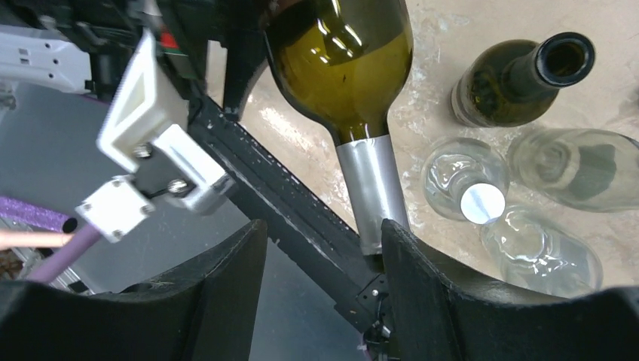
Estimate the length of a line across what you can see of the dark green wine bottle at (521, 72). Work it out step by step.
Physical size ≈ 6.8 cm
Edge pixels: (517, 40), (529, 122)
Size in pixels = √((529 - 517)² + (122 - 40)²) = 83 px
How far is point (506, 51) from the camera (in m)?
0.260
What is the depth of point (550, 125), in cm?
43.8
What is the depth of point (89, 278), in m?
0.695
